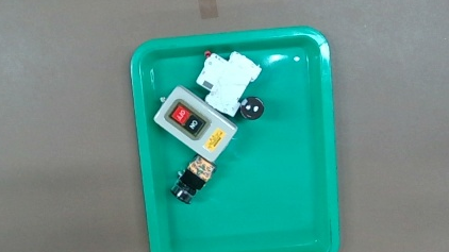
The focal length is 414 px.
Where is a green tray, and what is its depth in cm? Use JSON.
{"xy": [296, 203], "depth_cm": 59.3}
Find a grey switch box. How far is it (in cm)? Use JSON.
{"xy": [195, 120], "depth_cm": 52.9}
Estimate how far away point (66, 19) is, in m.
0.566
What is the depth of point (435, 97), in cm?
57.3
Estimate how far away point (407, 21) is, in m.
0.560
